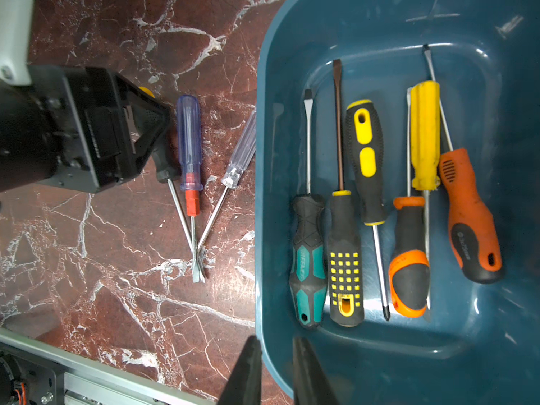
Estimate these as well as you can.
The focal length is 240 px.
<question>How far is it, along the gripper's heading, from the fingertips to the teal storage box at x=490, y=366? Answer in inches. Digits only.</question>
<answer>1.5</answer>
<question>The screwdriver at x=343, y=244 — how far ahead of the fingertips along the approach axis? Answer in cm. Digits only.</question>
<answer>8.8</answer>
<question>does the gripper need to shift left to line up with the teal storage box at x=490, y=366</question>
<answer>no</answer>
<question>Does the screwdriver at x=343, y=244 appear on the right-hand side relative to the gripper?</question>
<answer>yes</answer>
